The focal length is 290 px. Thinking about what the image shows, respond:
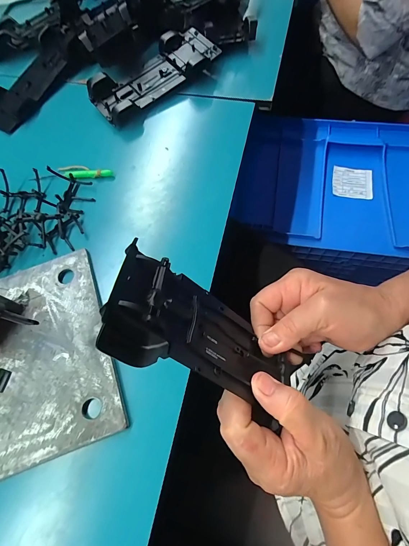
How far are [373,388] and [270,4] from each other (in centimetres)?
65.3

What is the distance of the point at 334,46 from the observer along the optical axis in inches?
24.95

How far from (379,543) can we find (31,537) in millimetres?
274

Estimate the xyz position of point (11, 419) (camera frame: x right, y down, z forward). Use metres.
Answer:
(-0.181, 0.137, 0.268)

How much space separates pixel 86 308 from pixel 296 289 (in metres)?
0.214

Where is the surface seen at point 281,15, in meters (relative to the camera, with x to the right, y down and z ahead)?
(0.141, -0.467, 0.518)

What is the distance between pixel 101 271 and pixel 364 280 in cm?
50.2

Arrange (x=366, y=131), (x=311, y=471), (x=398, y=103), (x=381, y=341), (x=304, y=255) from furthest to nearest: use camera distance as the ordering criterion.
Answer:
(x=398, y=103) → (x=366, y=131) → (x=304, y=255) → (x=381, y=341) → (x=311, y=471)

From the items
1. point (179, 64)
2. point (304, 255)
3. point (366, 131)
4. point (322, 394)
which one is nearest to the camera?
point (322, 394)

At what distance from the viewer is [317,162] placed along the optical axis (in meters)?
0.584

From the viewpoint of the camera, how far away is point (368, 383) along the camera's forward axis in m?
0.226

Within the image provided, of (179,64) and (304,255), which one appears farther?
(304,255)

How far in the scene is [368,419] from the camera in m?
0.210

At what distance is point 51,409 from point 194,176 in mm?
305

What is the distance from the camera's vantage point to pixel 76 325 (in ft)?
0.975

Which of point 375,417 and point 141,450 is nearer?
point 375,417

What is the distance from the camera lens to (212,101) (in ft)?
1.377

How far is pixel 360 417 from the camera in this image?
0.217 m

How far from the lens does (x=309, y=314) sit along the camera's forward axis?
223 millimetres

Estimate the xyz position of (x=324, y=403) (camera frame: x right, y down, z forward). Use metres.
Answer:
(0.133, 0.144, 0.316)

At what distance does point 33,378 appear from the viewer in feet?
0.920

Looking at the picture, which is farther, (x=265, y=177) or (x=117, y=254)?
(x=265, y=177)

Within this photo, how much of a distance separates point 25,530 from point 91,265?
24.1 cm
